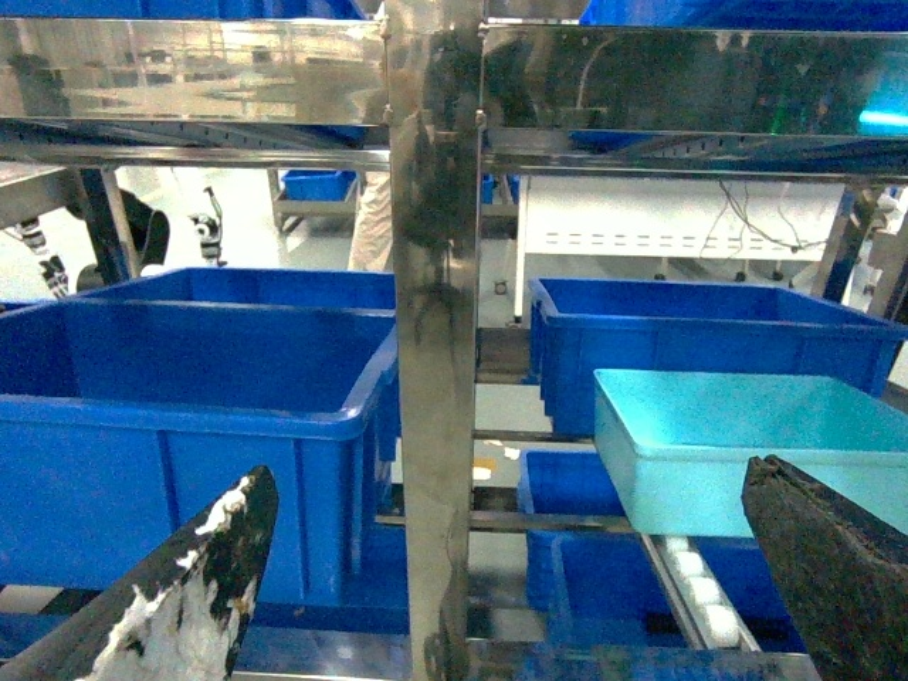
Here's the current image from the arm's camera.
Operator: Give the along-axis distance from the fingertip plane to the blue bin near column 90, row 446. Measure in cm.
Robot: roughly 25.3 cm
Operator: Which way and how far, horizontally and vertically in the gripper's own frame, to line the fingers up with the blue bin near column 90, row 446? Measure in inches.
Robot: left by 11.0 in, down by 8.0 in
